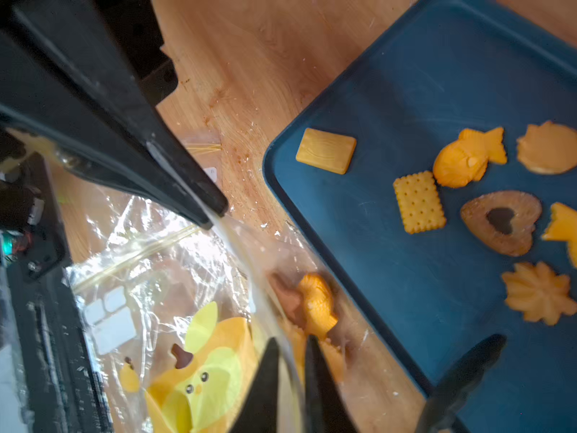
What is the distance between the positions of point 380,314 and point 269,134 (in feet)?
0.70

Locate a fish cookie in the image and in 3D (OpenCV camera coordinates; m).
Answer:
[315, 300], at (0.025, 0.073, 0.228)

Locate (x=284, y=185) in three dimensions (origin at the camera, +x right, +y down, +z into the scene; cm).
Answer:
(-0.4, -3.2, 26.6)

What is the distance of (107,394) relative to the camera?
29.2cm

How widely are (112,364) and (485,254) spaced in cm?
37.2

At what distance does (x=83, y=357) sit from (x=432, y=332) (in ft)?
1.31

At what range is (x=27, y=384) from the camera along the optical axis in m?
0.33

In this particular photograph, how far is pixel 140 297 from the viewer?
0.865 ft

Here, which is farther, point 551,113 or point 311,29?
point 311,29

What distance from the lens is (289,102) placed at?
284 millimetres

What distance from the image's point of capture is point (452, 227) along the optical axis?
21.0 centimetres

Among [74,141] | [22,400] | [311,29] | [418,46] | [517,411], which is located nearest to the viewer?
[74,141]

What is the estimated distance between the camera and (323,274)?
242 mm

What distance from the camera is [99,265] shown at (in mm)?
276

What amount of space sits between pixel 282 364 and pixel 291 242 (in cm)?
16.7

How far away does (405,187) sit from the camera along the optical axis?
8.63 inches

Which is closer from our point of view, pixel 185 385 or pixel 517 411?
pixel 517 411

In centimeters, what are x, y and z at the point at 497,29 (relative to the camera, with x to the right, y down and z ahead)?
(20.1, -16.7, 22.5)
